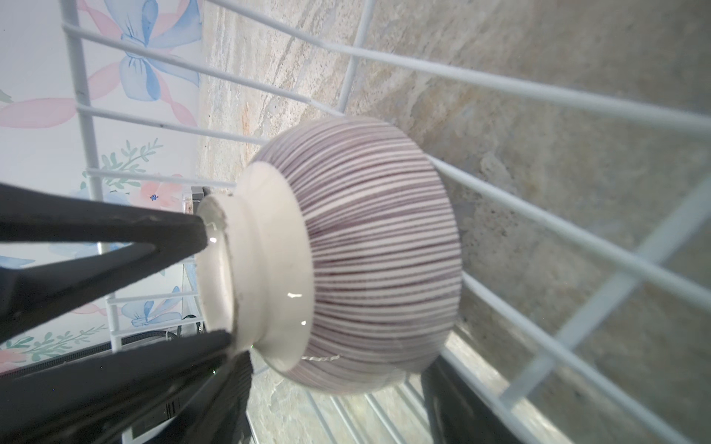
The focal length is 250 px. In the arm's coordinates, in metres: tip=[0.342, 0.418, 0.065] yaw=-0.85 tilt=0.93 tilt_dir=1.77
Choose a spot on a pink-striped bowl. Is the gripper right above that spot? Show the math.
Pink-striped bowl: at (329, 264)
Going straight down, the gripper lands at: (334, 363)
Gap right in the picture ~ 0.017 m, ignoring height (the point only appears left of the landing spot because of the viewpoint)
Gap up in the picture ~ 0.041 m
Picture right, in the arm's axes = (cos(yaw), sin(yaw)) = (cos(-0.85), sin(-0.85)) = (0.660, -0.751)
Picture up, in the arm's axes = (-sin(yaw), cos(yaw)) = (0.751, 0.660)
Move = gap right * picture right + gap up * picture up = 0.017 * (0.660, -0.751) + 0.041 * (0.751, 0.660) = (0.042, 0.014) m
Target = tip + move = (0.342, 0.418) + (0.042, 0.014) = (0.384, 0.432) m
Distance to move = sqrt(0.042**2 + 0.014**2) = 0.044 m
Lined up (within 0.02 m)? 0.044 >= 0.02, so no
